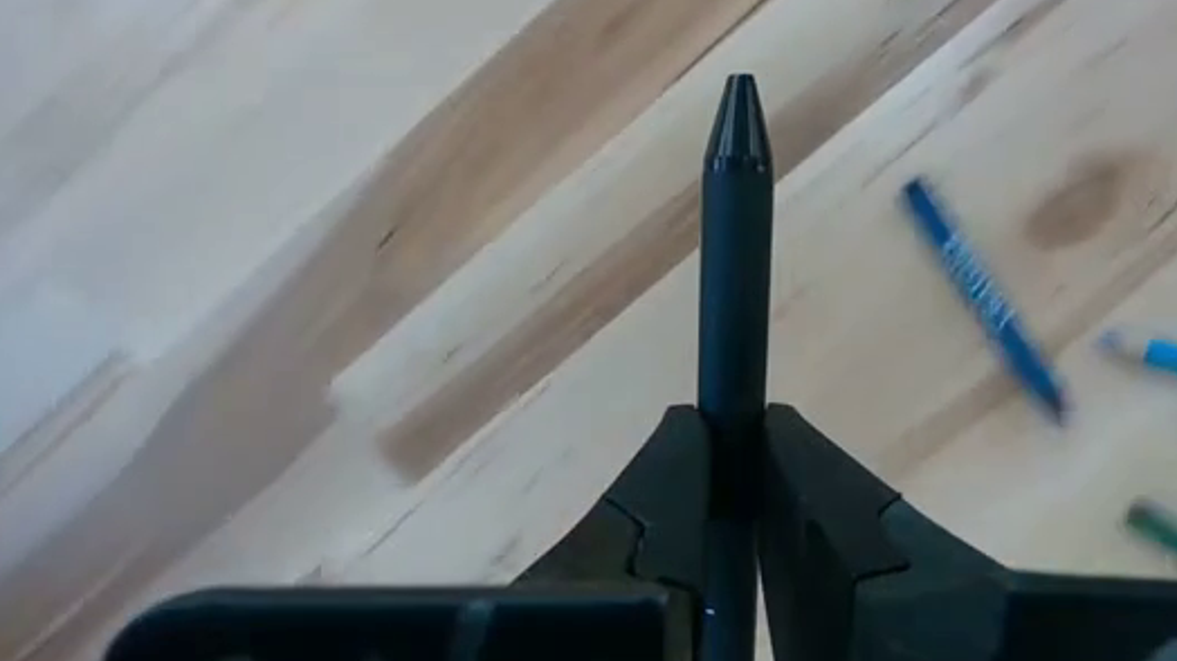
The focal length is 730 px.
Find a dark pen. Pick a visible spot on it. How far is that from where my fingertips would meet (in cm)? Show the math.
Where the fingertips would meet: pixel (735, 446), depth ≈ 11.0 cm
Dark pen: pixel (980, 291), depth ≈ 22.5 cm
Forward = object depth - fingertip depth = 22.5 - 11.0 = 11.5 cm
Right of the fingertips ≈ 8.7 cm
Down from the fingertips ≈ -2.8 cm
Straight-line distance = √(forward² + right² + down²) = √(11.5² + 8.7² + (-2.8)²) = 14.7 cm
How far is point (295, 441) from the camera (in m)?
0.244
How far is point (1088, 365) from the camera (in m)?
0.227
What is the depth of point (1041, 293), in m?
0.226
